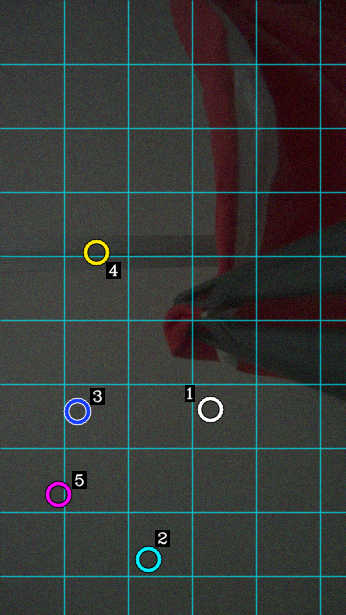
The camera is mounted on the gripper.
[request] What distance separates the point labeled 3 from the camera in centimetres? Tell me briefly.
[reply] Approximately 35.2 cm.
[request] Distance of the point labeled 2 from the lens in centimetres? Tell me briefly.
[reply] It's 31.3 cm away.
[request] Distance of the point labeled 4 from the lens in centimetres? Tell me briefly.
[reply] It's about 42.9 cm away.
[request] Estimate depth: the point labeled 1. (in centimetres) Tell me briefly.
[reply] 38.0 cm, roughly.
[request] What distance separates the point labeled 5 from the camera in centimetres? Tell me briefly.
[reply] Looks like 32.2 cm.
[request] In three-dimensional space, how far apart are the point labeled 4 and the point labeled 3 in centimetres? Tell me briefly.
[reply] approx 26.9 cm
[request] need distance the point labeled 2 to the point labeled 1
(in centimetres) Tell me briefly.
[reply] I get 22.0 cm.
